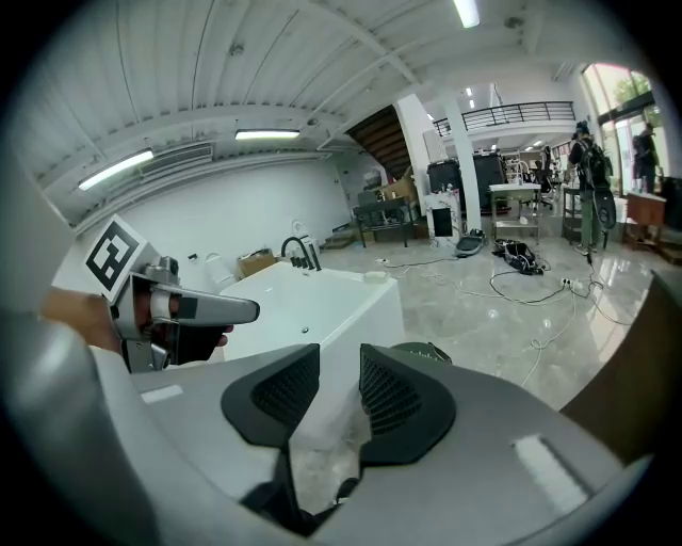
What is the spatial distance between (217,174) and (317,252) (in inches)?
109.59

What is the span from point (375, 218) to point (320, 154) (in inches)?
93.73

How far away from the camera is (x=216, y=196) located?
2.648 m

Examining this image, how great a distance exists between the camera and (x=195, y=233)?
244.8cm

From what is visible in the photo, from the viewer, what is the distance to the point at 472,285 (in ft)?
4.073

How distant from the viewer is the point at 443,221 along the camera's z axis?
6.705 ft

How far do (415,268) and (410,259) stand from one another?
0.288 m

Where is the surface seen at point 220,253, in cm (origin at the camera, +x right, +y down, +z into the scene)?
(-244.4, -28.8, 280.0)

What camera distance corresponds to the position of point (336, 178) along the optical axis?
184.39 inches

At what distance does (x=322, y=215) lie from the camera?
443.4cm

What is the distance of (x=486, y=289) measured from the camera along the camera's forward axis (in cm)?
111.6

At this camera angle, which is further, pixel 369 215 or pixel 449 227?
pixel 369 215

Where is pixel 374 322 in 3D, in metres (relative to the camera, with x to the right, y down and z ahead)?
(0.129, 0.215, 0.606)

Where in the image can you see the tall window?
(629,91)

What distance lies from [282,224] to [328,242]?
125.3 cm

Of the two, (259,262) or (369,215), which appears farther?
(369,215)

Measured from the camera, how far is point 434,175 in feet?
7.780

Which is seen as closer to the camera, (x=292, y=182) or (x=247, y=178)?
(x=247, y=178)
